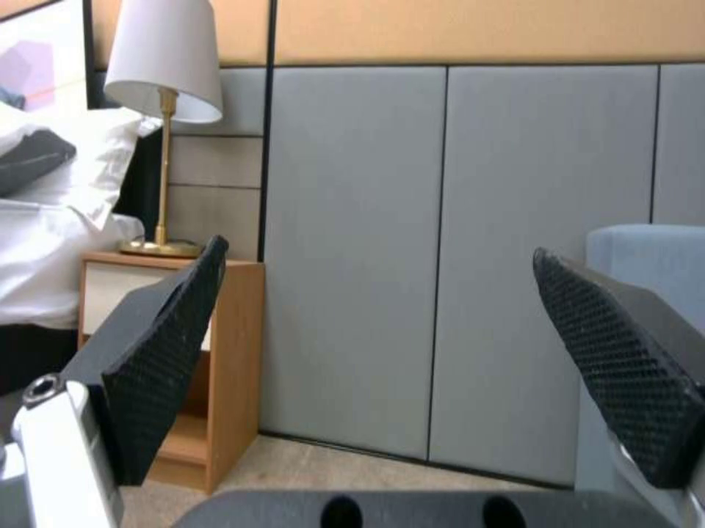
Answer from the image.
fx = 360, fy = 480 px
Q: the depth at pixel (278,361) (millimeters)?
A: About 1181 mm.
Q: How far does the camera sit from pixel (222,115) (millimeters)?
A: About 1073 mm.
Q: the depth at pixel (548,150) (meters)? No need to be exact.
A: About 1.00 m.
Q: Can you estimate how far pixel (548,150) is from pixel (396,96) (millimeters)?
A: About 451 mm.
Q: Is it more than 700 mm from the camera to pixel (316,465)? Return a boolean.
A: True
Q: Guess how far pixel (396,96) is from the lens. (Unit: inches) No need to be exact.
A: About 43 in.
